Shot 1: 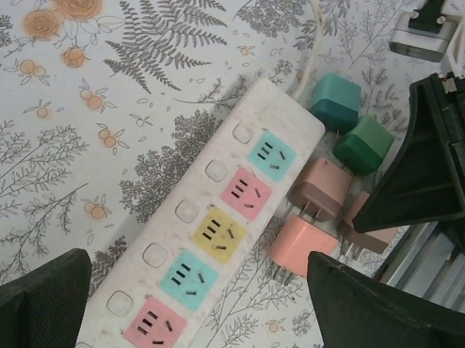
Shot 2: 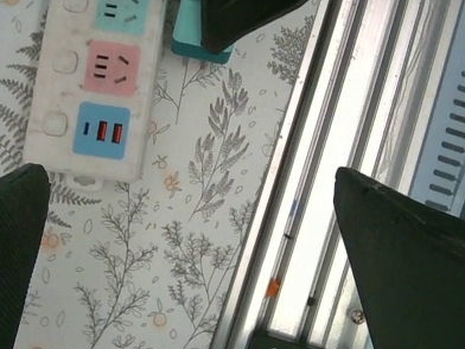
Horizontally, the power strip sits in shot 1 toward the left.
